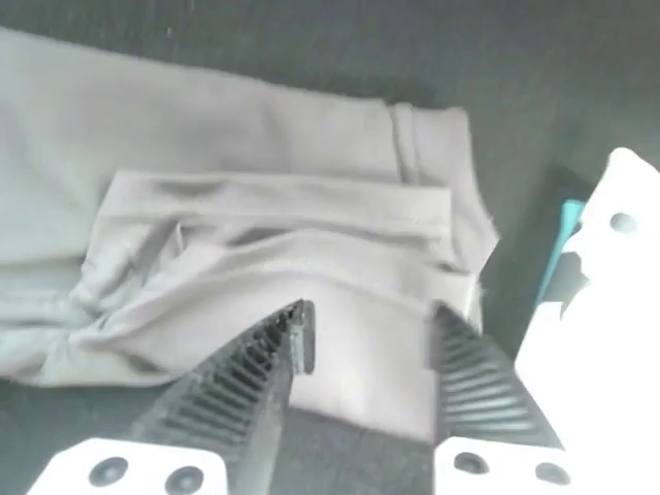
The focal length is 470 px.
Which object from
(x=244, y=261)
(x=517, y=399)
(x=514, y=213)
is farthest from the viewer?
(x=514, y=213)

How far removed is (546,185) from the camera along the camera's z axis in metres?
0.20

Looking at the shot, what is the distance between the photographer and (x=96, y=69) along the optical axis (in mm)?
191

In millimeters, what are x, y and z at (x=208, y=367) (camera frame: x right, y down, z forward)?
(-21, 23, 85)

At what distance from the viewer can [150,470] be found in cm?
6.4

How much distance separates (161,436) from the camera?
72 millimetres

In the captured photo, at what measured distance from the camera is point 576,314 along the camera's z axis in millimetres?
183

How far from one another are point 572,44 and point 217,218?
0.546ft

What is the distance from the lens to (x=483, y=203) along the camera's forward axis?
0.662ft

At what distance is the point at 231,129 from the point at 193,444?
0.482 feet

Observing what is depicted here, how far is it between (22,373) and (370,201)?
0.16 meters

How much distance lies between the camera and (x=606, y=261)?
0.18 metres

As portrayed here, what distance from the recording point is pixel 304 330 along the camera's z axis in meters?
0.10

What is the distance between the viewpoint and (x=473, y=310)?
0.20m

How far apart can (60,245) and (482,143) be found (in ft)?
0.59

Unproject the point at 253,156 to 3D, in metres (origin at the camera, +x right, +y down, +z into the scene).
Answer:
(-0.030, -0.035, 0.196)

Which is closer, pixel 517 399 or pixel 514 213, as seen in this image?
pixel 517 399

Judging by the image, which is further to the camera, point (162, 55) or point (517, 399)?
point (162, 55)

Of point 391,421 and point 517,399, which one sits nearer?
point 517,399

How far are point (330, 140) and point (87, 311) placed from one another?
11.9 centimetres

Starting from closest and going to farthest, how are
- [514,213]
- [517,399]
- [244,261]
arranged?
[517,399]
[244,261]
[514,213]

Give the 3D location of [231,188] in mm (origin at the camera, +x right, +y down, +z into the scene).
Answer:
(-39, -22, 194)

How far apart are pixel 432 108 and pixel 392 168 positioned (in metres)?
0.03
